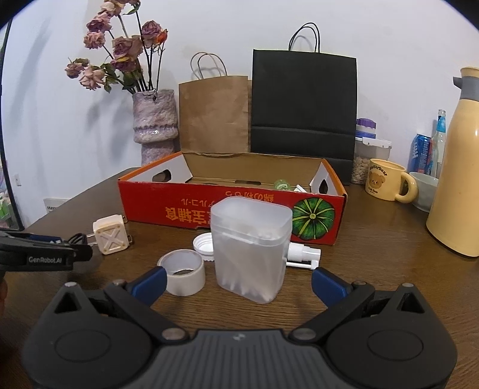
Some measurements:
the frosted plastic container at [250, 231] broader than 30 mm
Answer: yep
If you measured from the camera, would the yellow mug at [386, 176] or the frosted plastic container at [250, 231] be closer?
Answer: the frosted plastic container
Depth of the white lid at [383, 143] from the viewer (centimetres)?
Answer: 45.0 cm
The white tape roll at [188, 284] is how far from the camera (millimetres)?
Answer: 196 mm
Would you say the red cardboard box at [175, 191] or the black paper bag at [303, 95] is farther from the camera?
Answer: the black paper bag
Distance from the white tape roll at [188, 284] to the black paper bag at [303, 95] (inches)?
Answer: 18.4 in
